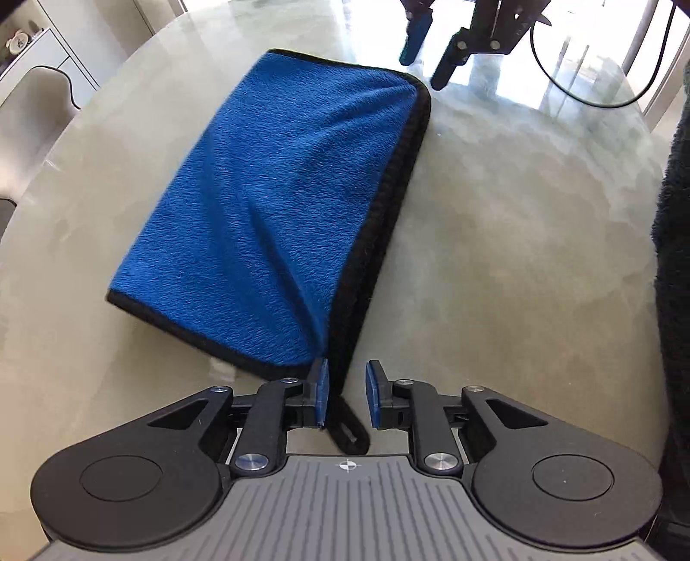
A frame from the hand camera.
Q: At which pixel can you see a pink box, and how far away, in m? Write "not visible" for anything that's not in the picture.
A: not visible
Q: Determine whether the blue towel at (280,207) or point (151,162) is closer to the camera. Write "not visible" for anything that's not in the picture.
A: The blue towel at (280,207)
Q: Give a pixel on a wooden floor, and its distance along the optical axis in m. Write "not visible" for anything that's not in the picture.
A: not visible
